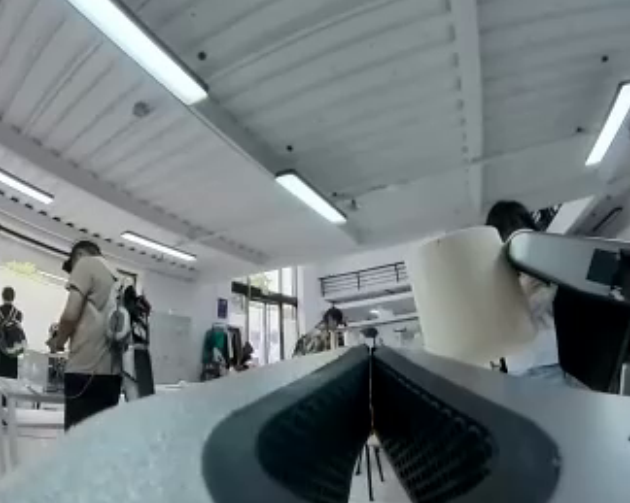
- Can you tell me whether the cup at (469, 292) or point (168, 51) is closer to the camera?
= cup at (469, 292)
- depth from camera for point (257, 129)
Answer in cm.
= 238.5
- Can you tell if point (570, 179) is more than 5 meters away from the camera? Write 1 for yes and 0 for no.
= 0
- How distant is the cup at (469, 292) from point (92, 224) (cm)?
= 521.0
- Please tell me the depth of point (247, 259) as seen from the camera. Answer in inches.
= 199.2
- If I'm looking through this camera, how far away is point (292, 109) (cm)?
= 219.2
